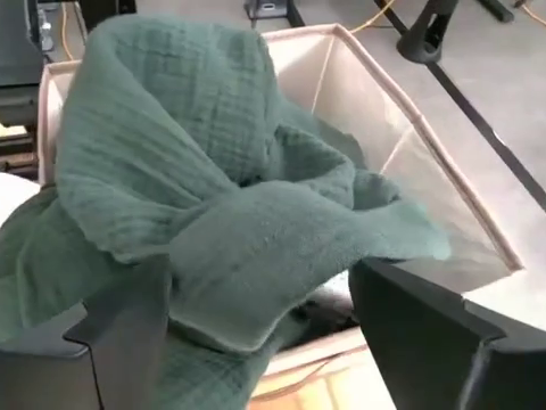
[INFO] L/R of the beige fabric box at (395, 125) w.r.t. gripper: Right
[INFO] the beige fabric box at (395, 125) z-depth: 31.3 cm
